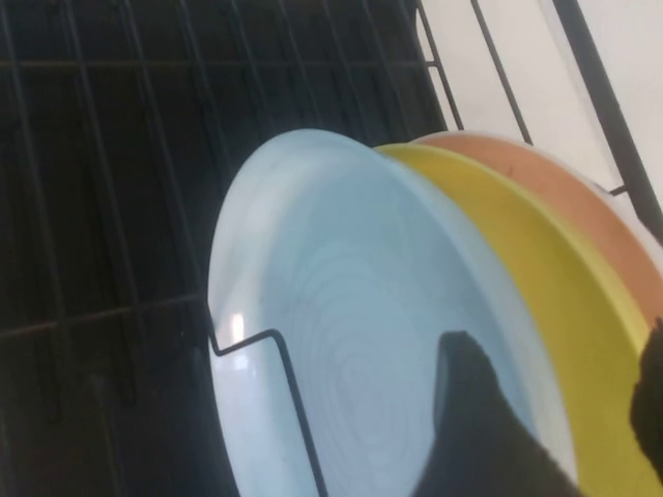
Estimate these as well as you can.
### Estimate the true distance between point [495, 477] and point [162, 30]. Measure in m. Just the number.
0.332

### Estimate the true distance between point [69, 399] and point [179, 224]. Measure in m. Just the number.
0.096

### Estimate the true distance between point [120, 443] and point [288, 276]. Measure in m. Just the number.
0.102

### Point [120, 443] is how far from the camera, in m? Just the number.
0.266

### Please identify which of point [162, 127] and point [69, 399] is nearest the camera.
point [69, 399]

